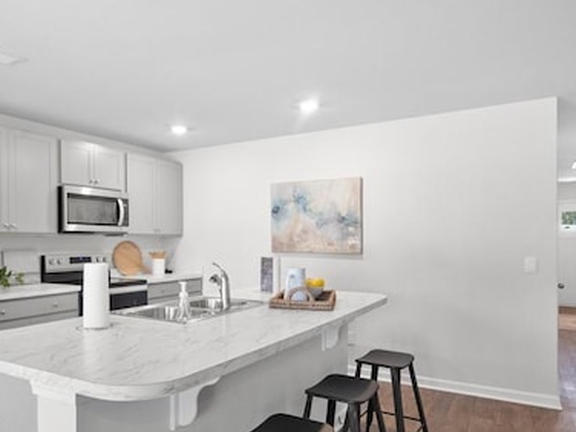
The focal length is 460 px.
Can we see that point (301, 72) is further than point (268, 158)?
No

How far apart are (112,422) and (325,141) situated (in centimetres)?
366

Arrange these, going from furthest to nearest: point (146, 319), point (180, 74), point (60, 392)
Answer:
point (180, 74) → point (146, 319) → point (60, 392)

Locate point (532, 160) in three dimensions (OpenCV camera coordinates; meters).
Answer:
(1.89, -0.42, 3.78)

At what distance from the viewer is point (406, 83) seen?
11.1ft

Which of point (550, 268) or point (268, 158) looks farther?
point (268, 158)

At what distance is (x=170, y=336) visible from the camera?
1753 millimetres

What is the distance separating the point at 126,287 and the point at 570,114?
13.8 ft

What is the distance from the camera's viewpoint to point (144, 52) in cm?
276

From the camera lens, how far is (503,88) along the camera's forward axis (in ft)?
11.5

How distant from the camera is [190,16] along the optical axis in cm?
235

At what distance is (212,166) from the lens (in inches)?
211

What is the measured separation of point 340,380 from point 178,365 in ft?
3.93

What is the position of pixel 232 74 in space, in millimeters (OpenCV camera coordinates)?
(-379, -935, 3147)

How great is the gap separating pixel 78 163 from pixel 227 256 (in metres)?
1.83

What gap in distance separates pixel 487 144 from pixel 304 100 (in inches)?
61.4

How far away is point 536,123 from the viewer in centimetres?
378

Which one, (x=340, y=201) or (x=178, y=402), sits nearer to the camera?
(x=178, y=402)

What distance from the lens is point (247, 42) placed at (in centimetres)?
266

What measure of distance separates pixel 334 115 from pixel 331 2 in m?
1.93

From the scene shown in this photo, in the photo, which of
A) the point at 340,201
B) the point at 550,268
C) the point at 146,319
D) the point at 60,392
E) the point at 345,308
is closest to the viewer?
the point at 60,392

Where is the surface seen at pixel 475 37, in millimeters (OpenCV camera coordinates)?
(1013, -962, 2667)

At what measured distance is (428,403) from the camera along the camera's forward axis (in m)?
3.69
